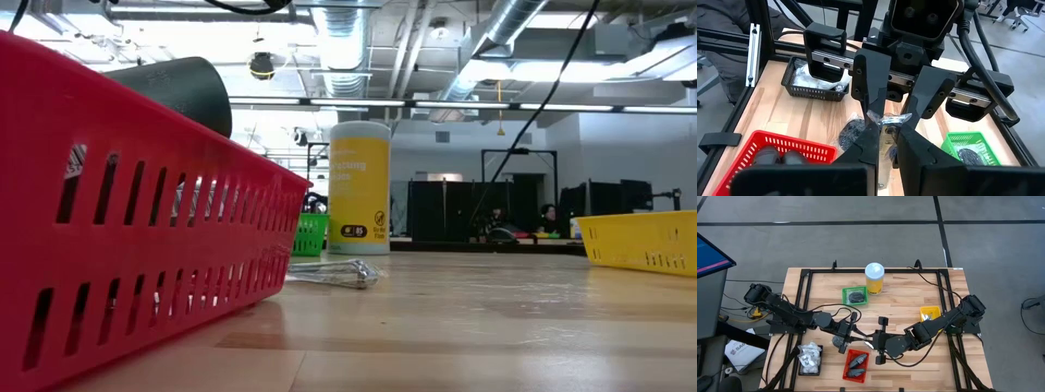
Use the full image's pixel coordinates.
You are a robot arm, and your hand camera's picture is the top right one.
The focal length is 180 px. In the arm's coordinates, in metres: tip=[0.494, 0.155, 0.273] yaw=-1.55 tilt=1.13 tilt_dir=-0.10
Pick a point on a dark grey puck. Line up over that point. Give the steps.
Dark grey puck: at (852, 133)
Going straight down, the gripper lands at: (888, 129)
Offset right in the picture: about 0.009 m, ignoring height (the point only appears left of the landing spot because of the viewpoint)
Offset up in the picture: about 0.162 m, ignoring height (the point only appears below the landing spot because of the viewpoint)
Picture right, in the arm's axes = (cos(yaw), sin(yaw)) = (cos(-1.55), sin(-1.55)) = (0.021, -1.000)
Picture up, in the arm's axes = (-sin(yaw), cos(yaw)) = (1.000, 0.021)
Move = offset right * picture right + offset up * picture up = 0.009 * (0.021, -1.000) + 0.162 * (1.000, 0.021) = (0.162, -0.006) m
New position = tip + move = (0.494, 0.155) + (0.162, -0.006) = (0.656, 0.149) m
Distance to move = sqrt(0.162^2 + (-0.006)^2) = 0.162 m
Lined up before the move (within 0.02 m)? 0.162 >= 0.02, so no
